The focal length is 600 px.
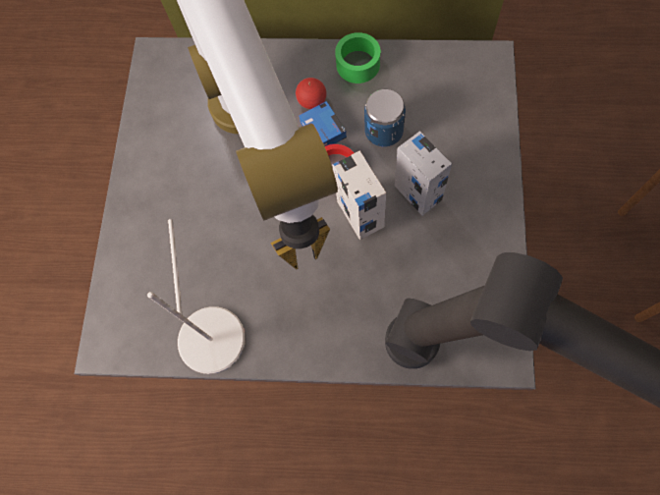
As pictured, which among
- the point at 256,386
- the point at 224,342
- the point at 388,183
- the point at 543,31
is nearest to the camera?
the point at 224,342

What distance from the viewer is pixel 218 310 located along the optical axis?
1195 mm

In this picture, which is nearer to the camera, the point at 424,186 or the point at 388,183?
the point at 424,186

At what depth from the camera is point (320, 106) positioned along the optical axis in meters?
1.313

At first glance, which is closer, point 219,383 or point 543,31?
point 219,383

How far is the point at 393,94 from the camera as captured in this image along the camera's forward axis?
1.228 meters

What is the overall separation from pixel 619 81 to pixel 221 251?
70.60 inches

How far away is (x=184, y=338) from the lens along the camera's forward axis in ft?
3.875

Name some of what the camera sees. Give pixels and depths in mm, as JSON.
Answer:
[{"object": "box", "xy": [324, 124], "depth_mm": 1298}]

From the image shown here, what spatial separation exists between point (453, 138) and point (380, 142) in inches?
6.34

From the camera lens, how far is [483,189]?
1259mm

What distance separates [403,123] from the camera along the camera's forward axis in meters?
1.252

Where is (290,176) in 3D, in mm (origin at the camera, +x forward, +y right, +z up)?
(827, -54, 97)

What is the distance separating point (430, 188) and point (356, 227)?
0.568 feet

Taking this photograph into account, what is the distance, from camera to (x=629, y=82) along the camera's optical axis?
7.420ft

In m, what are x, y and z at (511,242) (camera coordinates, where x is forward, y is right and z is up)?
(1.217, 0.369, 0.011)

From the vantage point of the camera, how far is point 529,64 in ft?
7.597

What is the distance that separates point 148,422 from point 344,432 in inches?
24.81
